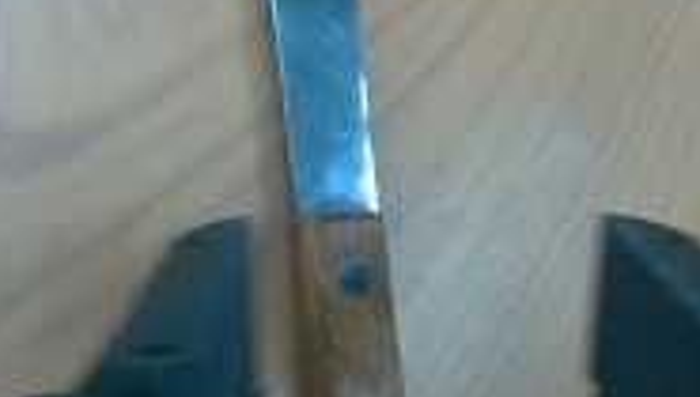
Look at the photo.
From where this photo was taken, how far away is the surface at (58, 175)?
11.9cm
The surface at (331, 164) — depth?
13.0cm
How far away does the wood-handled knife at (338, 240) sit from the point where this was shot?
12.8cm
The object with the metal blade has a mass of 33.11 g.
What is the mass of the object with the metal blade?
33.11 g
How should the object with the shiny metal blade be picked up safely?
Grip it by its wooden handle and keep clear of the metal blade.
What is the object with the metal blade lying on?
A pale wooden surface
What's the camera depth reading for the surface at (414, 319)?
13.9cm
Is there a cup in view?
No, there isn't a cup.
